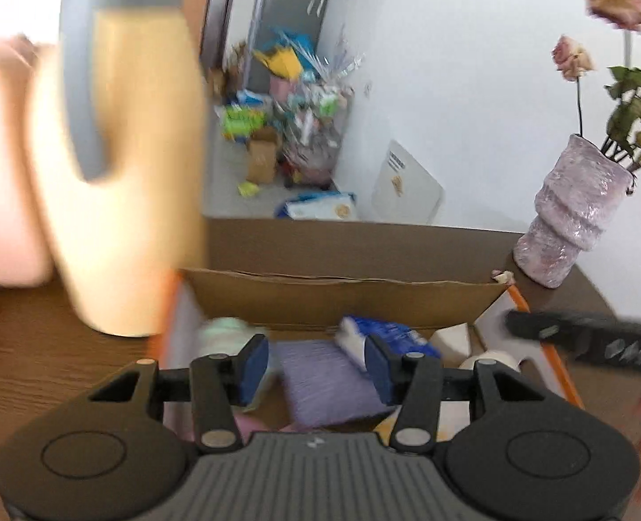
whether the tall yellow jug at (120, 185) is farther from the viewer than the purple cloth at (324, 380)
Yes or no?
No
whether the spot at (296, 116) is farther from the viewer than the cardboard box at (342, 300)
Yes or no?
Yes
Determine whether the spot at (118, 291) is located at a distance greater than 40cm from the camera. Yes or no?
No
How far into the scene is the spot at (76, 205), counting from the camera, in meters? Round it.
0.17m
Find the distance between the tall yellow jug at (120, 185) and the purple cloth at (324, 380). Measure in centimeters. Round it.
19cm
